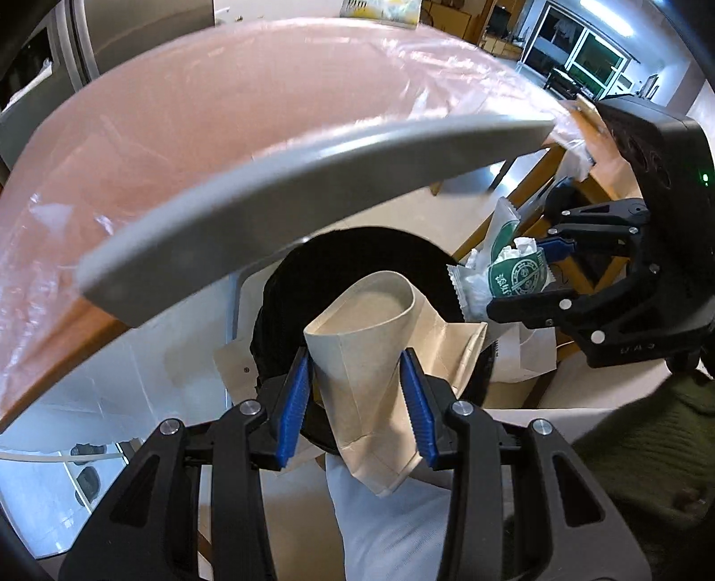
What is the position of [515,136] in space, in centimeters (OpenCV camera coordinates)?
(9.5, -9.2, 12.3)

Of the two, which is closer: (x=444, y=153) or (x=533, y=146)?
(x=444, y=153)

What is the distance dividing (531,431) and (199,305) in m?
1.01

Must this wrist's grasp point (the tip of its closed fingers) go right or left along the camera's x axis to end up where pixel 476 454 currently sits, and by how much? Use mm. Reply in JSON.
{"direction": "right", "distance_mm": 31}

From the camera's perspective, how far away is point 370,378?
0.325ft

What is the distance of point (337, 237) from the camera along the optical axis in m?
0.28

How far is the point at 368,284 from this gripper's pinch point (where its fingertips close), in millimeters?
40

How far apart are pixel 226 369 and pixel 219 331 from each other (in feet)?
1.47

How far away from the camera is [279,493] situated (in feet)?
2.24

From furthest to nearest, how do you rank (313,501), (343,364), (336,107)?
1. (313,501)
2. (336,107)
3. (343,364)

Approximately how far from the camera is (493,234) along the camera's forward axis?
0.539 feet

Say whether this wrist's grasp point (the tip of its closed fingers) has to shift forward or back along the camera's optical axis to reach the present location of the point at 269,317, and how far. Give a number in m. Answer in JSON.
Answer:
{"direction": "forward", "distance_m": 0.107}

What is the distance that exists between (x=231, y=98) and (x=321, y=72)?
6.6cm

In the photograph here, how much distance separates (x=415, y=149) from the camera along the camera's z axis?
3.66 inches

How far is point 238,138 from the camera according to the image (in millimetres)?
105

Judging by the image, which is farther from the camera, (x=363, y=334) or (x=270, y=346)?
(x=270, y=346)

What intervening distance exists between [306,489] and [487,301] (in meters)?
0.86

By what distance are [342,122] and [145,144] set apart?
10.9 centimetres

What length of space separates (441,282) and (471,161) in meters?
0.18

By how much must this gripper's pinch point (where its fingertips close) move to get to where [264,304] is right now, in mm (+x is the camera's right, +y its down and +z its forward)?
(-82, -24, 110)

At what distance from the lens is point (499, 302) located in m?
0.14

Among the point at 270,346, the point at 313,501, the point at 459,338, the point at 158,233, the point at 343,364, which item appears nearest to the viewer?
the point at 158,233

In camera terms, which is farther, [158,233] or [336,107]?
[336,107]

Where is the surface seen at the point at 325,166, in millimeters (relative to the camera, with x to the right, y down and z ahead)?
(-9, -39, 78)

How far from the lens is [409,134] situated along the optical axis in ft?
0.29

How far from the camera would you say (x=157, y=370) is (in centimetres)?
73.6

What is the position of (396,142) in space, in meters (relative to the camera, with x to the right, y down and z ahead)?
(0.015, -0.053, 0.087)
